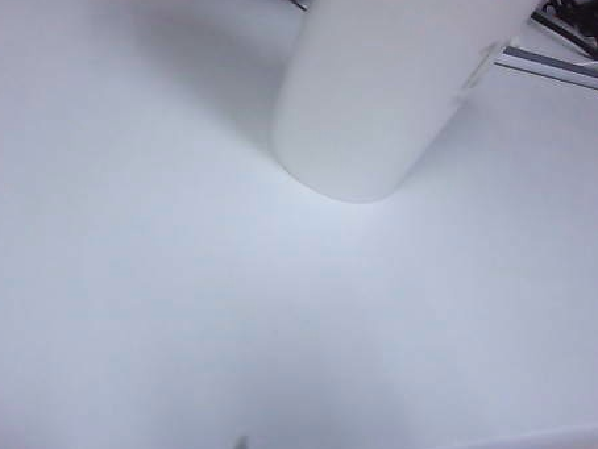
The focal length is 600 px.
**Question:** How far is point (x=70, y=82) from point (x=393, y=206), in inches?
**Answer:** Just about 6.2 inches.

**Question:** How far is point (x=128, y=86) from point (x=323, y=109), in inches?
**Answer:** Just about 3.6 inches.

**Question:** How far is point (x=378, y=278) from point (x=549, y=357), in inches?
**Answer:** Just about 3.2 inches.

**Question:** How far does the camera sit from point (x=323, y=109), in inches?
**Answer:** Roughly 9.9 inches from the viewpoint.

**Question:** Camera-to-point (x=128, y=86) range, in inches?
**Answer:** Roughly 10.8 inches from the viewpoint.

